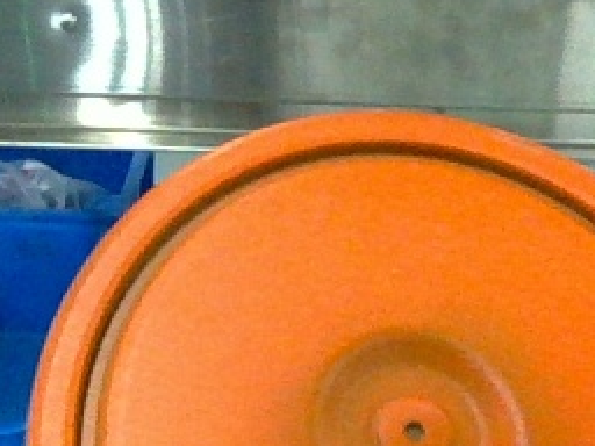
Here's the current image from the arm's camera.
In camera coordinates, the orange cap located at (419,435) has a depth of 6.7cm.
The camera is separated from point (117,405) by 6.5cm.
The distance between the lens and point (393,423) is 6.6cm.
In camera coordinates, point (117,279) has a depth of 6.5cm.
